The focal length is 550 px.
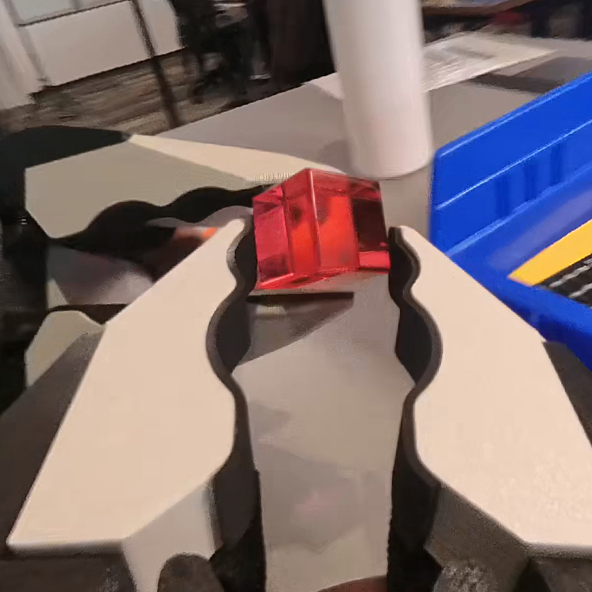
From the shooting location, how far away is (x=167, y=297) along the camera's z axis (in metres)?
0.10

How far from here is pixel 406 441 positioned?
76 mm

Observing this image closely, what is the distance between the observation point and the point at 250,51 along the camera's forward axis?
4.30 m

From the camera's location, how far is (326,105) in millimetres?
717

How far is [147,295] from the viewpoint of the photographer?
0.11 m

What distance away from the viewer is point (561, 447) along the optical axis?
7.4 centimetres

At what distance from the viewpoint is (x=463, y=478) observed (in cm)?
7.1

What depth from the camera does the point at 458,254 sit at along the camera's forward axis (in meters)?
0.27

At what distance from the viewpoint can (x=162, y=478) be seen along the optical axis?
7.2cm
